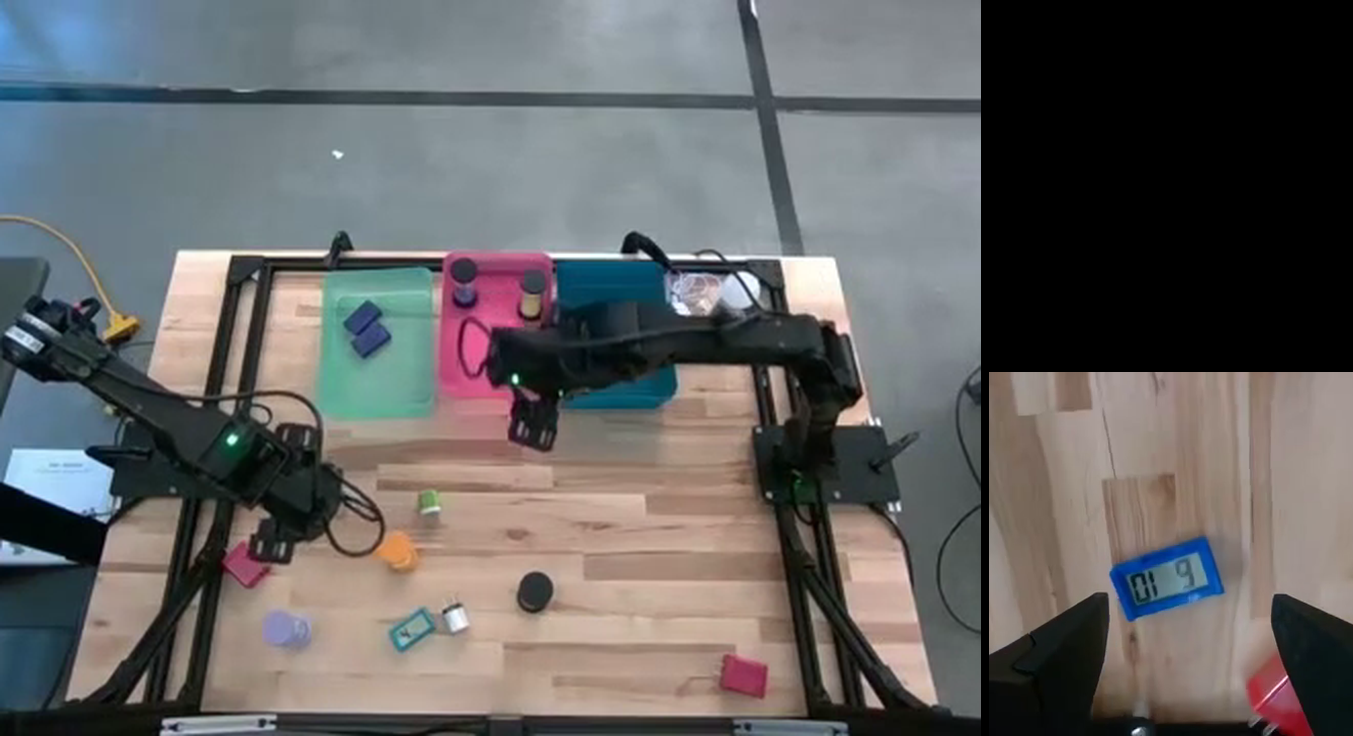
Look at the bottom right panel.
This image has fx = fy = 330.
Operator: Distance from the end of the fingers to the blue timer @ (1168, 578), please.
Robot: Distance from the claw tips to the blue timer @ (1168, 578) is estimated at 9.4 centimetres.
